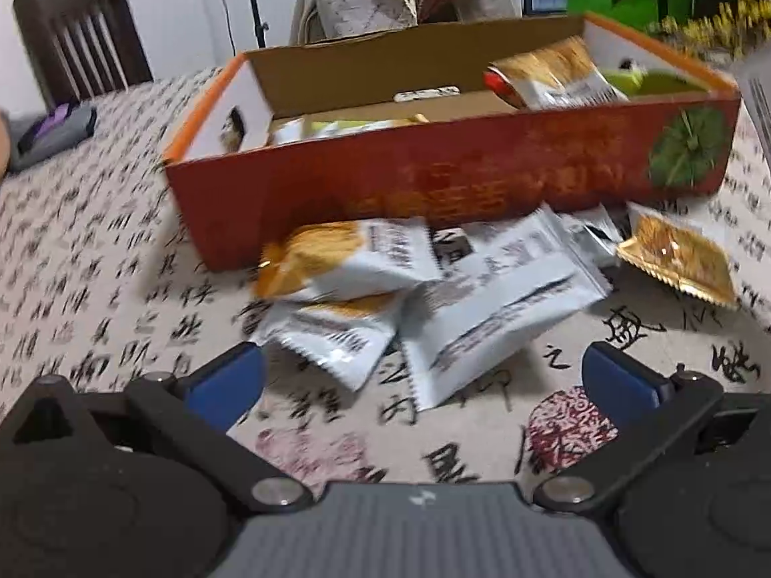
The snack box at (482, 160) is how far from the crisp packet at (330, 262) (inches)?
Looks like 3.6 in.
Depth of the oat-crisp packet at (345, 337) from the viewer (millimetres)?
Depth: 199 mm.
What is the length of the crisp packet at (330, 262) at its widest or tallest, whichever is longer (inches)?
Around 3.1 in long.
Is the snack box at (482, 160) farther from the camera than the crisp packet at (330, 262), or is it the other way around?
The snack box is the more distant one.
